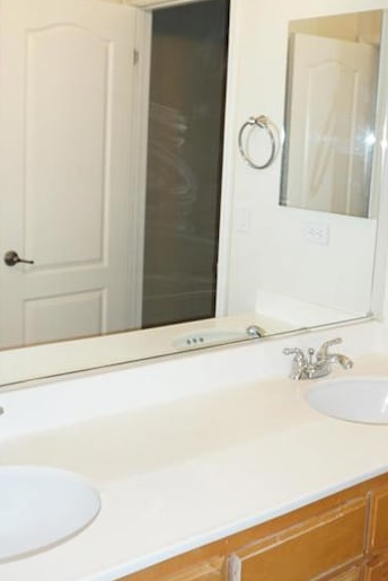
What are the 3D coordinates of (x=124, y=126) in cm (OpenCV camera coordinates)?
(-18, -42, 188)

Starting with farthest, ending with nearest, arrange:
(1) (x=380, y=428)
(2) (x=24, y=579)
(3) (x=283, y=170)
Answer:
1. (3) (x=283, y=170)
2. (1) (x=380, y=428)
3. (2) (x=24, y=579)

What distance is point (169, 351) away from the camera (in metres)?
2.00

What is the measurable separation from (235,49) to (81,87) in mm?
505

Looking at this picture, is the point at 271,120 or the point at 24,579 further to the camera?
the point at 271,120

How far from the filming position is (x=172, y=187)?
2.00 meters

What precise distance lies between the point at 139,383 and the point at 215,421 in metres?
0.22

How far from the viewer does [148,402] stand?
1.93 m

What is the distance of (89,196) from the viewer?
6.01 feet

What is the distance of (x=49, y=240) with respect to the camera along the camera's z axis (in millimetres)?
1790

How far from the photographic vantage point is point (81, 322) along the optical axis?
186 cm

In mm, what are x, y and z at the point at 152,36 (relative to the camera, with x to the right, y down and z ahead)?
(-105, -650, 1870)

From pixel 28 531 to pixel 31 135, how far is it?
86 centimetres

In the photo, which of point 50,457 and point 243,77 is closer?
point 50,457

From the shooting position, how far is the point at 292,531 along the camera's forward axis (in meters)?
1.55

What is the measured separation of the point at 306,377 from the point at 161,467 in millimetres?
740

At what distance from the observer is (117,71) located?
1.84m

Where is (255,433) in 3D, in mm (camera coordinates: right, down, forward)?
(145, 337, 1800)

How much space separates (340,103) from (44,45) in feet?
3.38

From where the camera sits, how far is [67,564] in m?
1.24

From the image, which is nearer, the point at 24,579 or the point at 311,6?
the point at 24,579

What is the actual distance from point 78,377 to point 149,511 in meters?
0.47

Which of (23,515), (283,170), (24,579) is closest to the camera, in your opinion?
(24,579)
